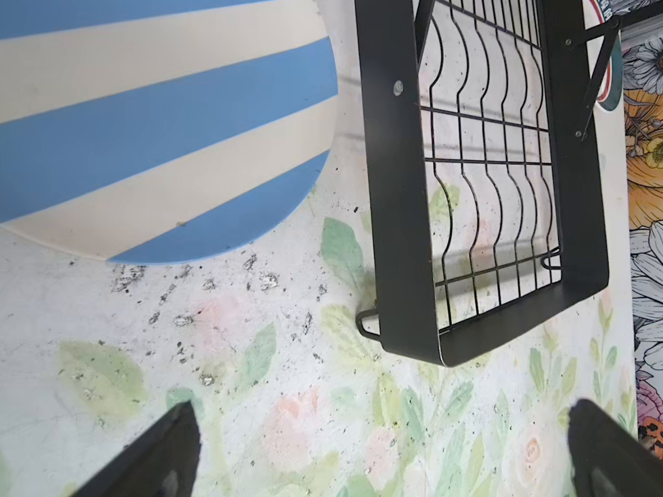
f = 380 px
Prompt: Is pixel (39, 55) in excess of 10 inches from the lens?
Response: No

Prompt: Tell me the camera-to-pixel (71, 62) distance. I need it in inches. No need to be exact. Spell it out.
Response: Seven inches

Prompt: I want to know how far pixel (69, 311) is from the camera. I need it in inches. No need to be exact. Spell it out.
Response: Seven inches

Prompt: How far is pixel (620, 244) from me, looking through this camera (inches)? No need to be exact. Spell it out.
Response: Twenty-two inches

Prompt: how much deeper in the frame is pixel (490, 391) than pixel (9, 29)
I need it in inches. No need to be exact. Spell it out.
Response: Seven inches

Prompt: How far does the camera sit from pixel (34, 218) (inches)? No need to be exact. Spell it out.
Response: Seven inches

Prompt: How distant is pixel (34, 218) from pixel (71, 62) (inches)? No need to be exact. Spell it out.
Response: Three inches

